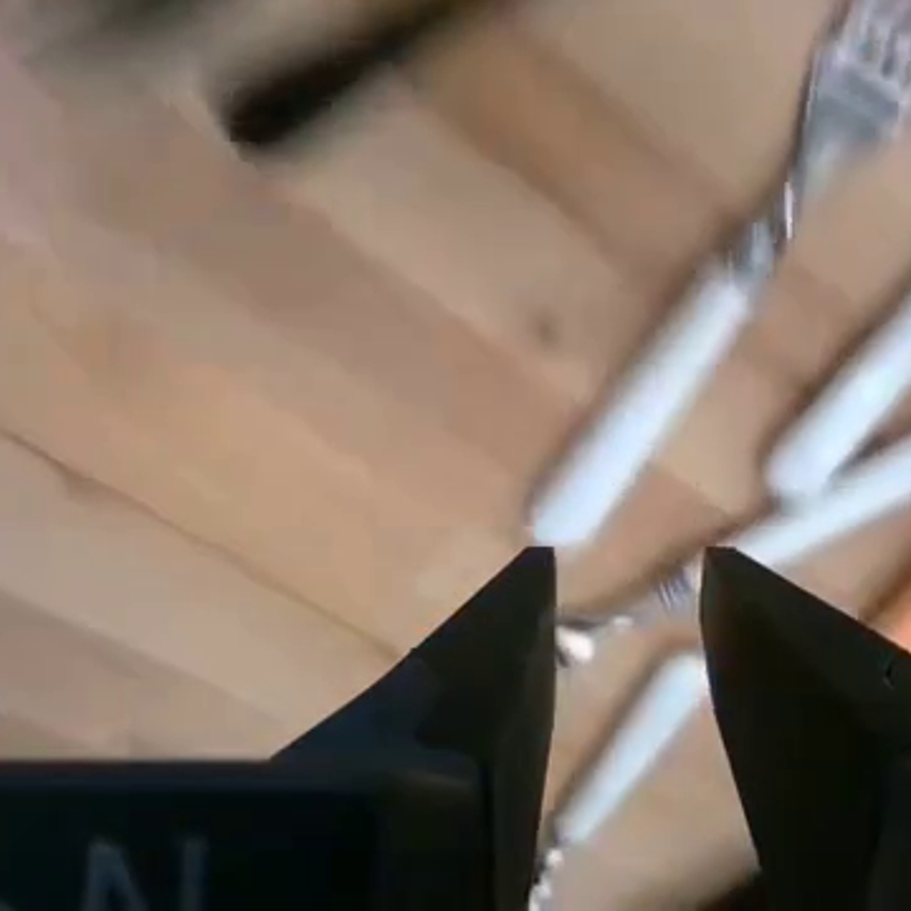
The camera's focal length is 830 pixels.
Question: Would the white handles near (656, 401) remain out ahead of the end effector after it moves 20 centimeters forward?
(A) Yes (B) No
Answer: B

